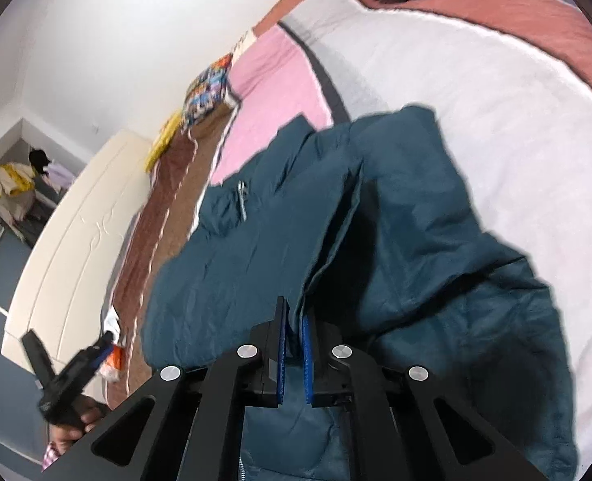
Estimate the camera's range to the point at (243, 39).
Answer:
Roughly 105.0 centimetres.
I want to know how far the point at (147, 204) is from the point at (324, 32).
Answer:
Roughly 117.6 centimetres.
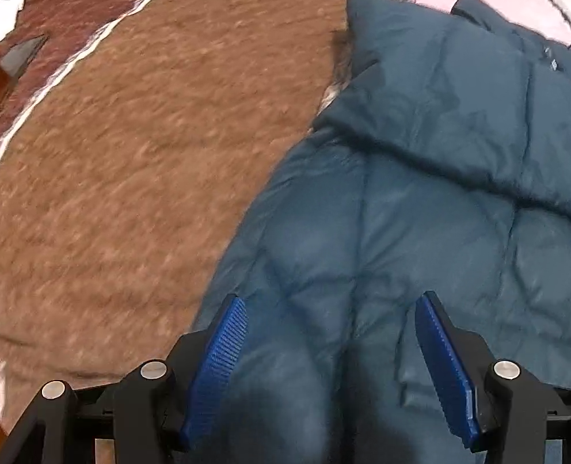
Estimate the camera's range to the large dark teal puffer jacket seen at (532, 194).
Answer:
Roughly 21.1 centimetres.
I want to know how far the sleeve seen at (476, 107) is from the brown blanket seen at (130, 124).
Answer:
Roughly 28.0 centimetres.
